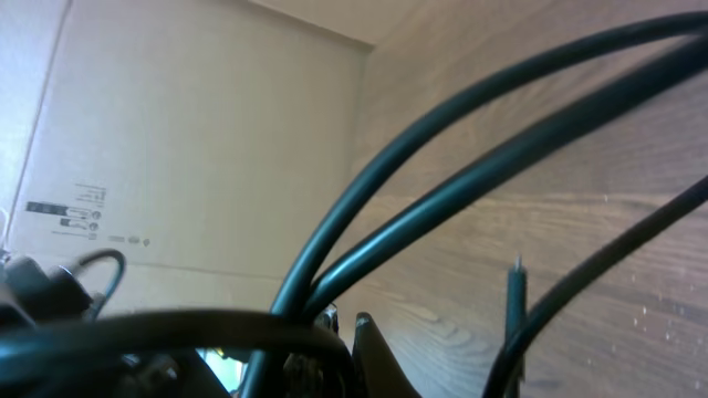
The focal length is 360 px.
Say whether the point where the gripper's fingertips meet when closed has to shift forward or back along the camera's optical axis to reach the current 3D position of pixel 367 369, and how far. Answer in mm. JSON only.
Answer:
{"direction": "back", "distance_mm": 32}

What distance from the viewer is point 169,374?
0.569ft

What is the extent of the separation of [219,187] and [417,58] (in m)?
0.51

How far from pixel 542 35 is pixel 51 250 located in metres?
0.91

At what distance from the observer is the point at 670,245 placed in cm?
24.4

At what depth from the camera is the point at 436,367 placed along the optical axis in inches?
18.39

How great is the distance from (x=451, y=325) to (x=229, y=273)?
557 millimetres

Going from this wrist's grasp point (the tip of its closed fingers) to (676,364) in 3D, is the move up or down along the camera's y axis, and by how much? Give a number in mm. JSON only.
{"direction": "down", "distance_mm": 74}

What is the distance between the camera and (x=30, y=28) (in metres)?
0.71

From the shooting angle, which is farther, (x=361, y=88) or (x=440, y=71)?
(x=361, y=88)

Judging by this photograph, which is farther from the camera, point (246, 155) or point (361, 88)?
point (361, 88)

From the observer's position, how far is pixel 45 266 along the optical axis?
71.0cm

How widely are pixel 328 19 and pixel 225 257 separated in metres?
0.59

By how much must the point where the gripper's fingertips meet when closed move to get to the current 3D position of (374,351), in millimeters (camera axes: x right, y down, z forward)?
(5, -5, -26)

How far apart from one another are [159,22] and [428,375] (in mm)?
870

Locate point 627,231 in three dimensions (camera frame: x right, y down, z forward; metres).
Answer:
(0.205, 0.026, 0.263)

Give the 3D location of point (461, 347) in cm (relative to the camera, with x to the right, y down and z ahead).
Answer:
(13.2, 18.0, 42.7)

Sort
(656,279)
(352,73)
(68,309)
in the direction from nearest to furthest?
(68,309) → (656,279) → (352,73)

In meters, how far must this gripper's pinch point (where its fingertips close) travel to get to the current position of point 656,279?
0.27

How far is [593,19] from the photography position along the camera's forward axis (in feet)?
1.07

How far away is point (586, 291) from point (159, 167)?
2.609 feet

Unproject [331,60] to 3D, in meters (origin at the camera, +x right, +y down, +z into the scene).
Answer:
(-0.050, -0.349, 0.917)

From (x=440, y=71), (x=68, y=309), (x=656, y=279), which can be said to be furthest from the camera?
(x=440, y=71)

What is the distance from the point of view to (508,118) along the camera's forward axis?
413 mm

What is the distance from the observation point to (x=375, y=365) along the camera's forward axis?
0.06 meters

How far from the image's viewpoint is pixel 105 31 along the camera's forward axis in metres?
0.75

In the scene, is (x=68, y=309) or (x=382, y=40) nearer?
(x=68, y=309)
